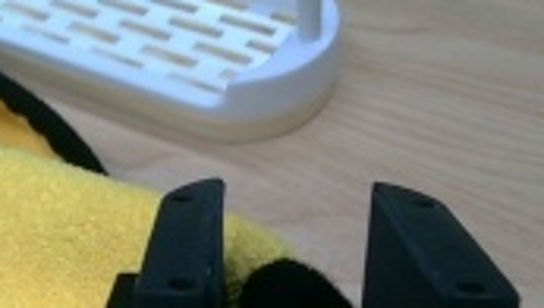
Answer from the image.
Seen from the camera, the point at (7, 271) lies at a depth of 0.155 meters.
Between the point at (237, 1) and the point at (410, 149), the one that comes first in depth is the point at (410, 149).
The point at (42, 36) is at a depth of 0.240 meters.
The depth of the point at (1, 249) is 0.156 meters.
